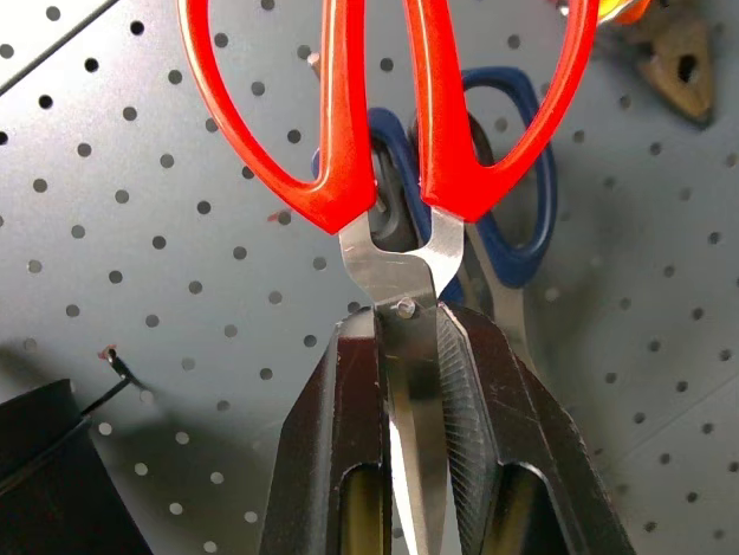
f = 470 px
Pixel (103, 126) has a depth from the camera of 21 cm.
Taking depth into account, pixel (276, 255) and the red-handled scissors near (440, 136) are 14 cm apart.
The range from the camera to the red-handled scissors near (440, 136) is 9 cm.
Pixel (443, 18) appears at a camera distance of 9 cm.
